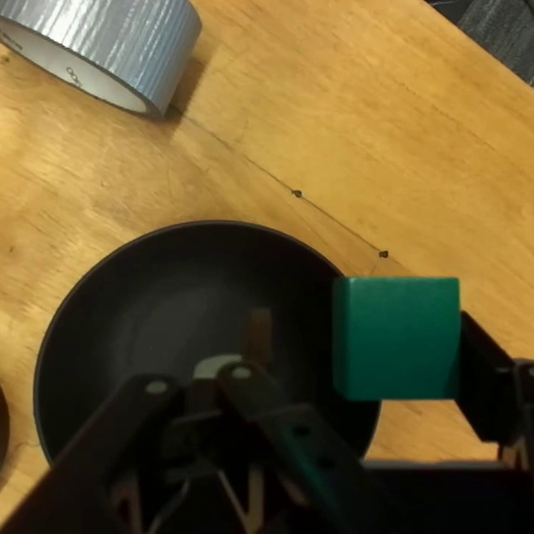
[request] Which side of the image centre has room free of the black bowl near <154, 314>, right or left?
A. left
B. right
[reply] B
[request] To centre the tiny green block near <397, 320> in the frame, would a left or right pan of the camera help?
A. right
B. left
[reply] A
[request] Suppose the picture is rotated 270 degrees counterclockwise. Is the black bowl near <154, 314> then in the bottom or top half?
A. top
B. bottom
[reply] A
